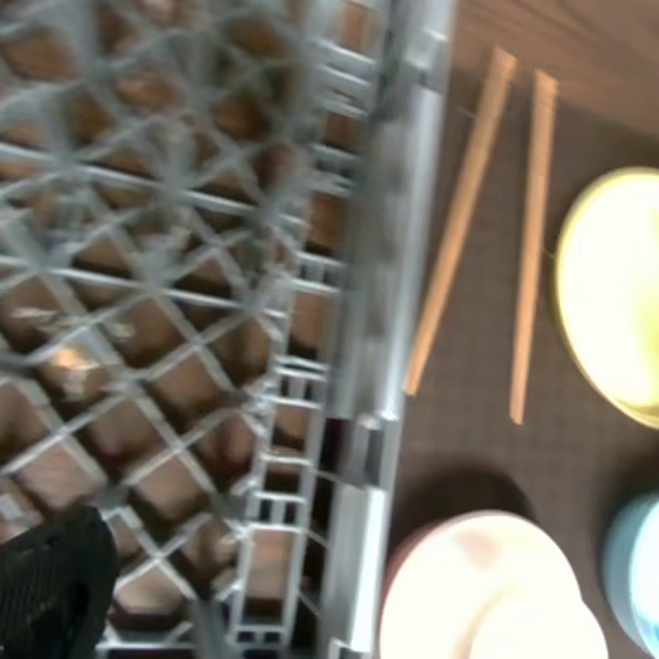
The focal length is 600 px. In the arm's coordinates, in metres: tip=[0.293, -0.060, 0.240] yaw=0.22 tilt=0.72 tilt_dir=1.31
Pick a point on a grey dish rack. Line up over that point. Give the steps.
Grey dish rack: at (81, 158)
Spot straight below the gripper: (216, 461)
Error right in the picture ≈ -0.076 m
Error up in the picture ≈ 0.154 m
Picture right, in the arm's axes = (cos(yaw), sin(yaw)) = (cos(0.22), sin(0.22)) = (0.976, 0.218)
Picture up, in the arm's axes = (-sin(yaw), cos(yaw)) = (-0.218, 0.976)
Move = error right × picture right + error up × picture up = -0.076 × (0.976, 0.218) + 0.154 × (-0.218, 0.976) = (-0.108, 0.134) m
Target = tip + move = (0.293, -0.060) + (-0.108, 0.134) = (0.185, 0.074) m
Distance to move = √((-0.108)² + 0.134²) = 0.172 m
Lined up before moving (within 0.02 m)? 0.172 ≥ 0.02, so no
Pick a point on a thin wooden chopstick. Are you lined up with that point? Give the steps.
Thin wooden chopstick: at (500, 72)
Spot straight below the gripper: (216, 461)
Error right in the picture ≈ 0.182 m
Error up in the picture ≈ 0.271 m
Picture right, in the arm's axes = (cos(yaw), sin(yaw)) = (cos(0.22), sin(0.22)) = (0.976, 0.218)
Picture up, in the arm's axes = (-sin(yaw), cos(yaw)) = (-0.218, 0.976)
Move = error right × picture right + error up × picture up = 0.182 × (0.976, 0.218) + 0.271 × (-0.218, 0.976) = (0.119, 0.304) m
Target = tip + move = (0.293, -0.060) + (0.119, 0.304) = (0.412, 0.244) m
Distance to move = √(0.119² + 0.304²) = 0.326 m
Lined up (within 0.02 m)? 0.326 ≥ 0.02, so no
